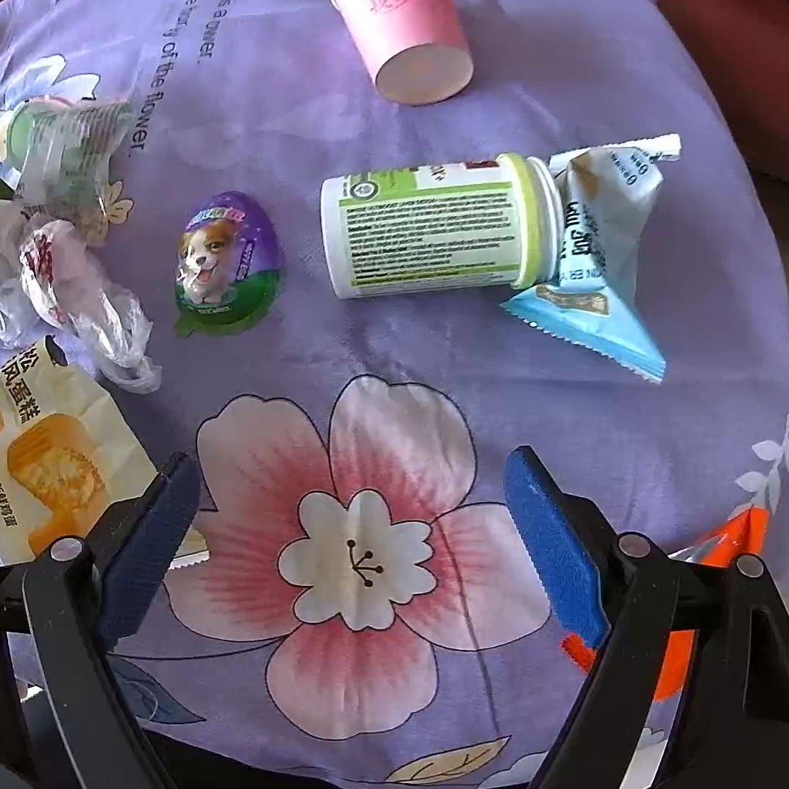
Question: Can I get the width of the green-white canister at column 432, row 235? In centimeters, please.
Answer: 4.8cm or so.

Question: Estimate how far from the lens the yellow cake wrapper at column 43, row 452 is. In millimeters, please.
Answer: I'd say 151mm.

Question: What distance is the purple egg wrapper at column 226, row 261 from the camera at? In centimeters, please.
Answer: Depth: 18.3cm.

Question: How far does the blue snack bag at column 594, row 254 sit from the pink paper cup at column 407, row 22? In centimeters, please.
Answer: I'd say 14.1cm.

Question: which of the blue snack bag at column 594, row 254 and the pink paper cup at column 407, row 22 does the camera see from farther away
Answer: The farther one is the pink paper cup.

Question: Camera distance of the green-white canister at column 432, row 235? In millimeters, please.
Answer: Maybe 155mm.

